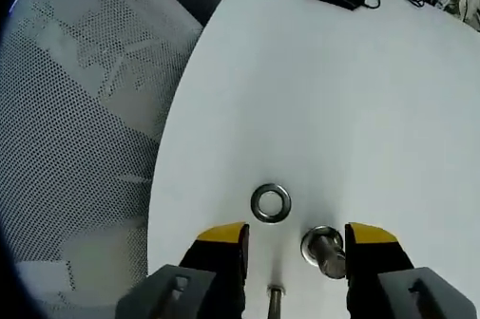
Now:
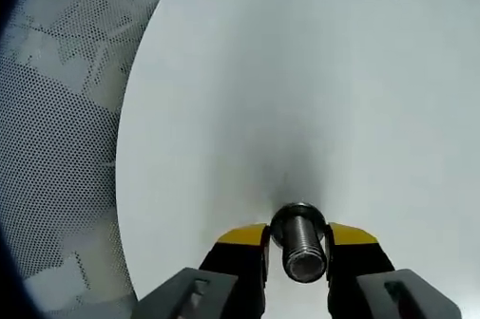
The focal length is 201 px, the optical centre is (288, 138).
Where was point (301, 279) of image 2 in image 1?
[334, 276]
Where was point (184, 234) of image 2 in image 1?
hidden
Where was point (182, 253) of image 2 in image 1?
hidden
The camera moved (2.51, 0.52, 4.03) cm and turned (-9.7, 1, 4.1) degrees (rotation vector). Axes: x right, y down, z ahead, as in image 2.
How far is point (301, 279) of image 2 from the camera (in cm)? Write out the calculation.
Same point in image 1: (334, 276)
Lens distortion: too large to triangulate
Estimated depth ≈ 6.8 cm
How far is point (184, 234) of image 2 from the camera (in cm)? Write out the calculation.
Same point in image 1: hidden, so can't triangulate
Estimated depth ≈ 13.8 cm
